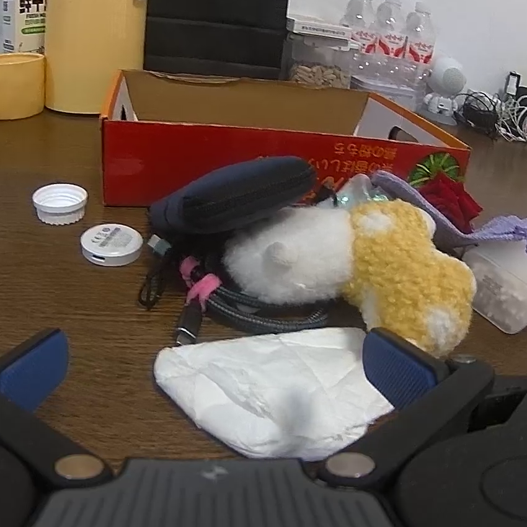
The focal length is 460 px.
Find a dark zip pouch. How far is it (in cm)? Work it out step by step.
Location: (234, 196)
Opposite edges: (222, 167), (242, 226)
Span in pixels = √((242 - 222)² + (226 - 167)²) = 62 px
Real span ≈ 3.1 cm
Depth = focal length × real span / span in pixels = 460 × 3.1 / 62 = 23.0 cm
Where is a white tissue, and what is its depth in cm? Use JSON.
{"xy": [296, 395], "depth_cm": 19.4}
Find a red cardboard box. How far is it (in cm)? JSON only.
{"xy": [168, 129], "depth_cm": 33.5}
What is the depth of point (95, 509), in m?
0.049
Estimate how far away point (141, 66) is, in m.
0.614
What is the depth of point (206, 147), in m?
0.346
